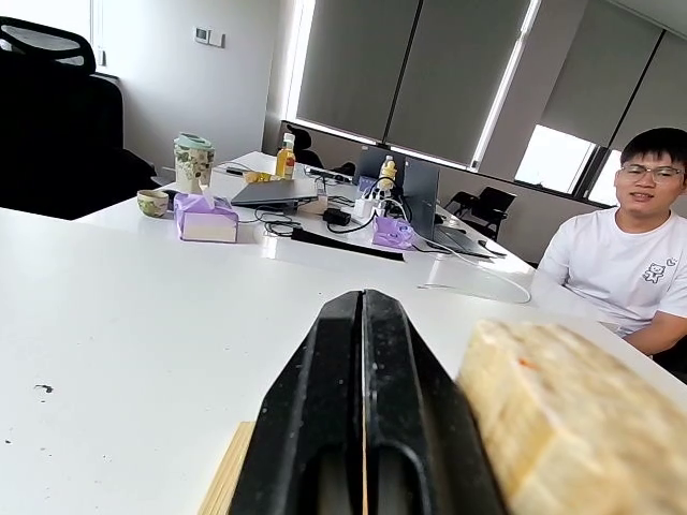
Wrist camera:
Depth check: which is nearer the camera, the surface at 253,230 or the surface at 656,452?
The surface at 656,452 sits closer.
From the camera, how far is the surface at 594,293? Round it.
It's about 1.11 meters away.
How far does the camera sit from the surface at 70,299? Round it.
That's 0.37 meters.
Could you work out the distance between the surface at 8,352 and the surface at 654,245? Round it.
Estimated: 1.42 meters.
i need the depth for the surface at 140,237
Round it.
It's about 0.56 meters away.
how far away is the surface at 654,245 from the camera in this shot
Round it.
Estimated at 0.99 meters.
